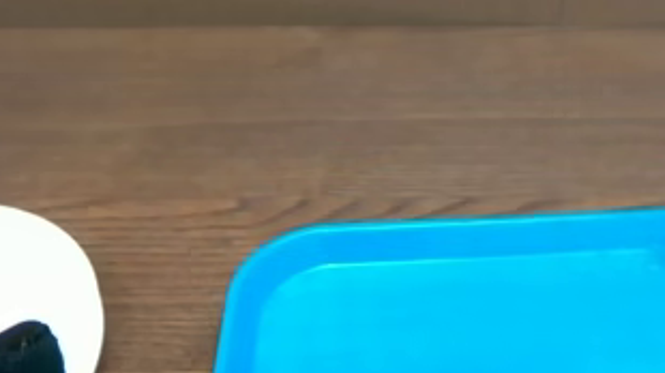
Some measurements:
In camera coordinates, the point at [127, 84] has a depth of 52.7 cm.
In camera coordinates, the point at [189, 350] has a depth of 32.0 cm.
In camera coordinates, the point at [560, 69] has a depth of 51.6 cm.
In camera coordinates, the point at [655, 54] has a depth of 52.9 cm.
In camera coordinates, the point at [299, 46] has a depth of 57.2 cm.
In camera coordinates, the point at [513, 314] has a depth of 32.0 cm.
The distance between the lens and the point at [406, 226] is 35.7 cm.
